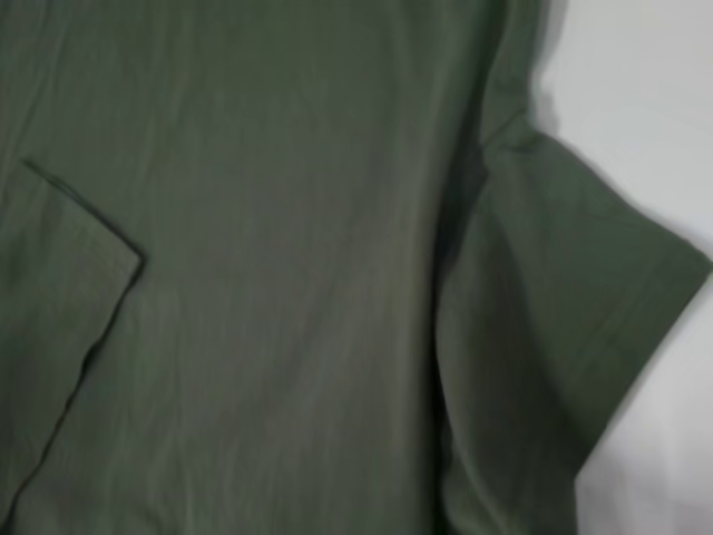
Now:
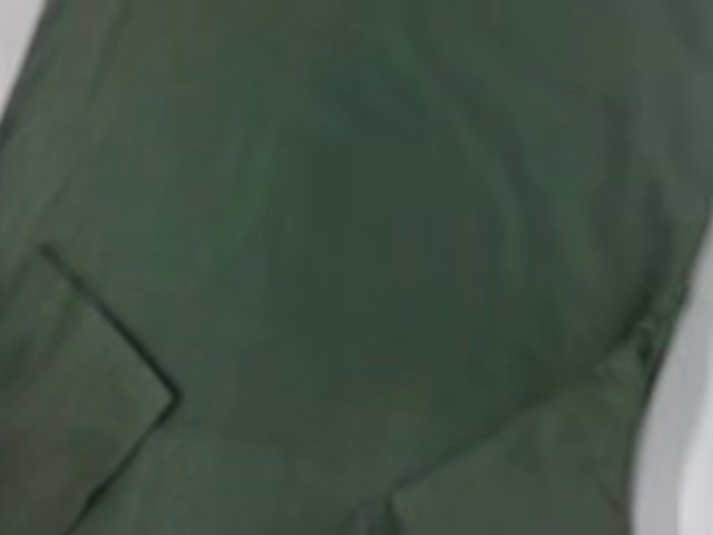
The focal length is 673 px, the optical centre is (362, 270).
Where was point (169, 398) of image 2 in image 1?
[138, 260]
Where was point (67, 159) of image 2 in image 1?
[36, 76]
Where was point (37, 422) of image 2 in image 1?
[37, 308]
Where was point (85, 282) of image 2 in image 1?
[61, 179]
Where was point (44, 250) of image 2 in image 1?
[26, 160]
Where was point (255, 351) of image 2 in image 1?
[202, 203]
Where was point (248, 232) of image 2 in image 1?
[187, 98]
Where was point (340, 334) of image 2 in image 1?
[270, 169]
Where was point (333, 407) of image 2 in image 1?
[269, 234]
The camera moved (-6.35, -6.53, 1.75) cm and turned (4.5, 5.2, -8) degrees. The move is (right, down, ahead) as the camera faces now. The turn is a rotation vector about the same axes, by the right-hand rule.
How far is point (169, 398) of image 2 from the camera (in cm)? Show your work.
Same point in image 1: (138, 260)
Lens distortion: small
With the camera's turn undone = (138, 260) rotated by (-4.5, -5.2, 8) degrees = (68, 277)
Parallax in y = 277 - 398 = -121 px
Pixels from centre = 277 - 270 = 7 px
Depth = (focal length × move down - pixels from centre × move ahead) / parallax = (673 × (-6.53) - 7 × 1.75) / (-121) = (-4394.69 - 12.25) / (-121) = -4406.94 / (-121) = 36.4 cm
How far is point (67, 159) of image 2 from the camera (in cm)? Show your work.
Same point in image 1: (36, 76)
Lens distortion: small
With the camera's turn undone = (36, 76) rotated by (-4.5, -5.2, 8) degrees = (-6, 76)
Parallax in y = 76 - 159 = -83 px
Pixels from centre = 76 - 270 = -194 px
Depth = (focal length × move down - pixels from centre × move ahead) / parallax = (673 × (-6.53) - (-194) × 1.75) / (-83) = (-4394.69 - (-339.5)) / (-83) = -4055.19 / (-83) = 48.9 cm
